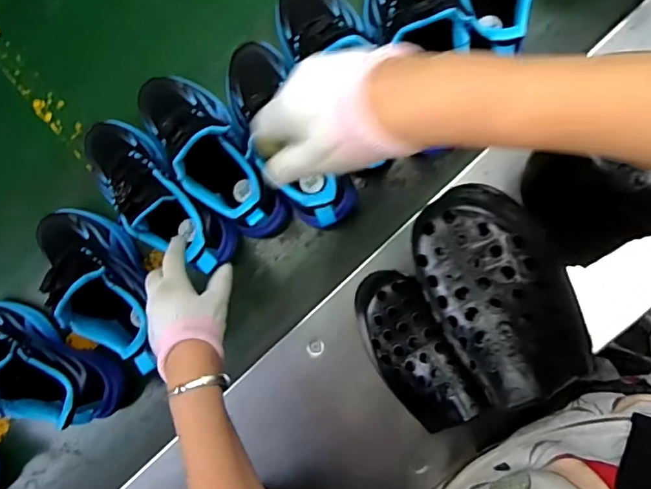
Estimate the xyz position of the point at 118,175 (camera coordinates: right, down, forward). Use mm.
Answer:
(-239, -79, 541)

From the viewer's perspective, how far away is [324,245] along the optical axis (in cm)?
58.6

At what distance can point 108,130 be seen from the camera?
565 mm

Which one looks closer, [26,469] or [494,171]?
[494,171]

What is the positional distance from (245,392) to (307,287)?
0.481 feet

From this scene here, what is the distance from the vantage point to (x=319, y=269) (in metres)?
0.580

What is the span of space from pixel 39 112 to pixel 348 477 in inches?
24.41

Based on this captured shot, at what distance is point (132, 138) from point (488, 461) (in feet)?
1.663

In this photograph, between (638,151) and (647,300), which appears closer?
(638,151)

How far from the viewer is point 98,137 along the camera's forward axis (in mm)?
569

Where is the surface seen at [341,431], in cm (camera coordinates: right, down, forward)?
(1.7, 23.1, 59.7)

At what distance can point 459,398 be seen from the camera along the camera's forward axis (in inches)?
16.35

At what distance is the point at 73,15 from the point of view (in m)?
0.648

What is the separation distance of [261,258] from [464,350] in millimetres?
323

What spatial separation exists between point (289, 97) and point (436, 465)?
0.477 m

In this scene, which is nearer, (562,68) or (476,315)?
(562,68)

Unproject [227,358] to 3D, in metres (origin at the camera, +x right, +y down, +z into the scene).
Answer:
(-0.124, 0.144, 0.597)

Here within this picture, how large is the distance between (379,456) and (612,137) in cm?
48.0

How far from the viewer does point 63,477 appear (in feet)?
2.087

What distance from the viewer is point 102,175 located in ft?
1.850

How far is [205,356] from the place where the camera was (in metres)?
0.412

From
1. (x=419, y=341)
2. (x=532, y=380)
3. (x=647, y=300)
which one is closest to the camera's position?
(x=532, y=380)

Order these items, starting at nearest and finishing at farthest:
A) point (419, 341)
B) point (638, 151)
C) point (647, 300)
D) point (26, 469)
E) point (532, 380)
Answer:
point (638, 151)
point (532, 380)
point (419, 341)
point (647, 300)
point (26, 469)
